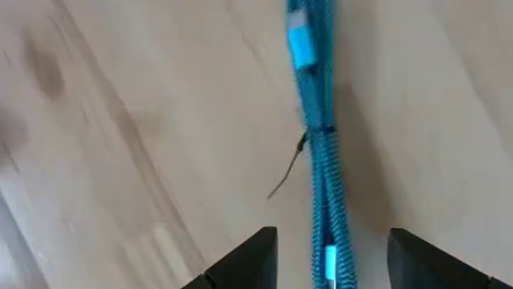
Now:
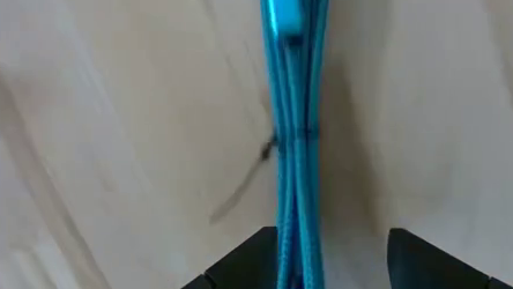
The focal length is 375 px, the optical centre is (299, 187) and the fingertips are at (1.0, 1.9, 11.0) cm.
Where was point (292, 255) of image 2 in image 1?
[324, 220]
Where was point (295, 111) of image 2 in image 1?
[316, 114]
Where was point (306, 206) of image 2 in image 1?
[333, 184]
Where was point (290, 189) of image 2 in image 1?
[319, 171]
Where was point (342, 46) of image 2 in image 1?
[349, 75]
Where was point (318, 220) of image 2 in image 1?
[343, 195]
